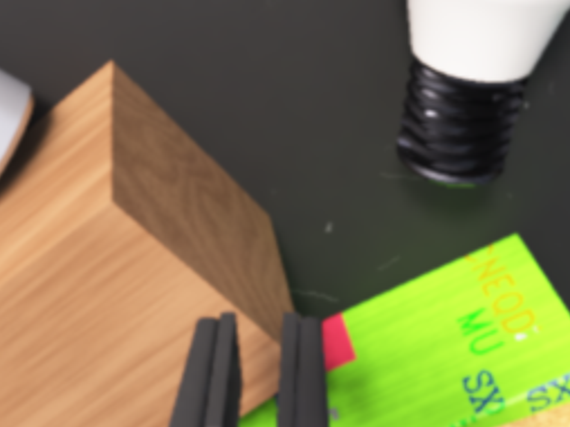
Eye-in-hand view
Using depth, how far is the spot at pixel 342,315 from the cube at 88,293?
104 mm
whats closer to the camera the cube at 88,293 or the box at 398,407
The cube
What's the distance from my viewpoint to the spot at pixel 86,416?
173 mm
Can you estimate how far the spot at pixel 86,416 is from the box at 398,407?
79 mm
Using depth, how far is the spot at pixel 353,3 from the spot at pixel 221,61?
33 mm
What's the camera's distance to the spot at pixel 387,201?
227 mm
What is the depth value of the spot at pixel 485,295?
227 mm
